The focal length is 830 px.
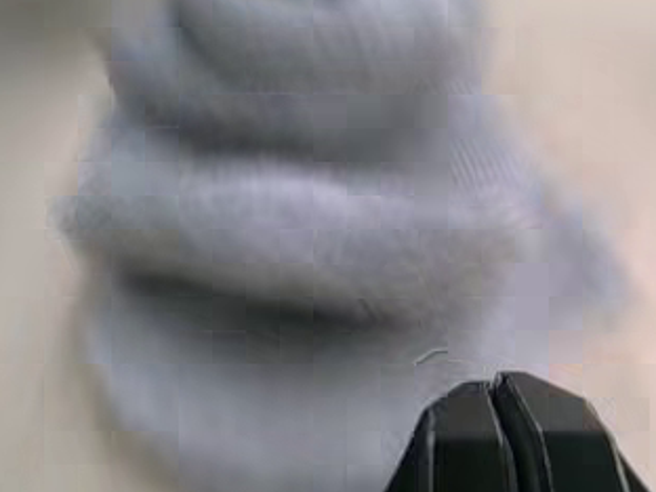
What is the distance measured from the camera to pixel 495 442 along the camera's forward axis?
7.1 centimetres

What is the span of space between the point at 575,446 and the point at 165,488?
0.069 meters

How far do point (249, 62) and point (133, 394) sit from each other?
54 millimetres

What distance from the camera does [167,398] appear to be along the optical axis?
0.412 ft

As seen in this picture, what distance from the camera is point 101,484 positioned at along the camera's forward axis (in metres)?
0.124

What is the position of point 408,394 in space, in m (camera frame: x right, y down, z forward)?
(0.011, 0.020, 0.113)

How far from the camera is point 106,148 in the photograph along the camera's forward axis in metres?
0.146

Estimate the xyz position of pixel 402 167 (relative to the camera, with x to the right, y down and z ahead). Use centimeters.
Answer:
(1.2, -1.2, 13.0)

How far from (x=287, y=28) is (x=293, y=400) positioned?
0.057 meters

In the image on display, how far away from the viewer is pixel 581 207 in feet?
0.514

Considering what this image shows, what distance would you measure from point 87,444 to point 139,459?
0.037 feet

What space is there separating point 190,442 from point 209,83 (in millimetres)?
56

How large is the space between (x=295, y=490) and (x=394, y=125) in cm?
5.8

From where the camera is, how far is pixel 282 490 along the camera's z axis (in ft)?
0.365

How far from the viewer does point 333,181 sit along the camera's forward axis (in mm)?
125

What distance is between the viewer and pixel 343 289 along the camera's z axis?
0.114 meters

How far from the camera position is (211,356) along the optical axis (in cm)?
12.6

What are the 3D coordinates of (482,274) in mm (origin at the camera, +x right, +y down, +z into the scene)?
(22, 4, 118)
